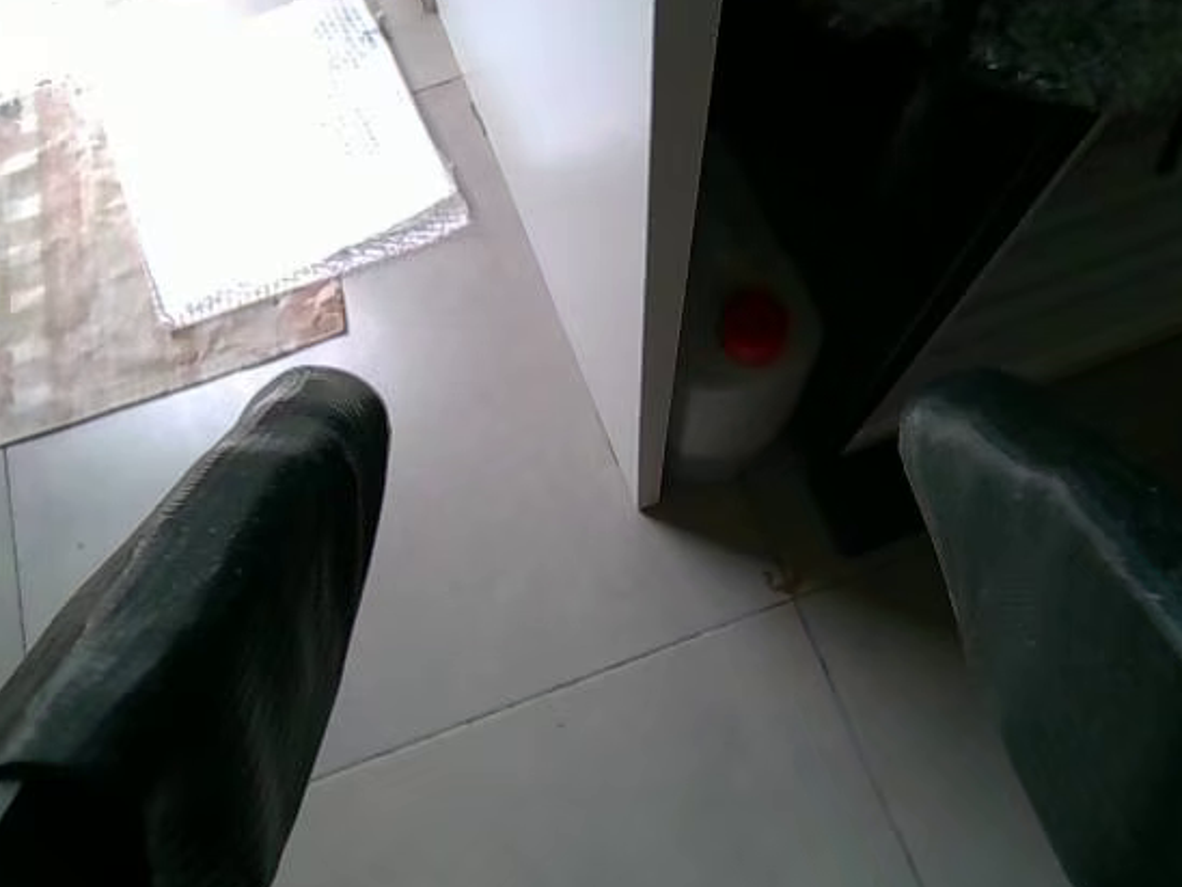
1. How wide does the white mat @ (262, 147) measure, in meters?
0.298 meters
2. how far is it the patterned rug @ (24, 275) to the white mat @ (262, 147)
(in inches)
roughly 9.9 inches
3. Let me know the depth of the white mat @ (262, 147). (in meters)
It's roughly 0.858 meters from the lens.
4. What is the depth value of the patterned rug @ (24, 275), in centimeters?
82.3 centimeters, roughly.
